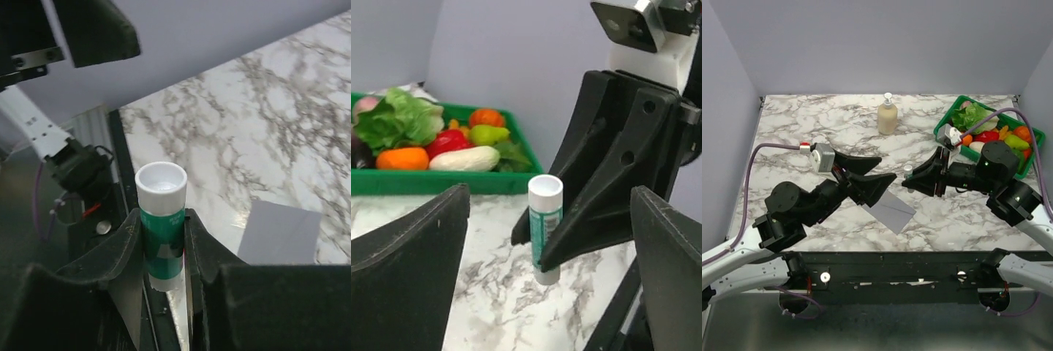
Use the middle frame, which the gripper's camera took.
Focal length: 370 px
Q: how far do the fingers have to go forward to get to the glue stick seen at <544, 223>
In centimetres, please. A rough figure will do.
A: 2
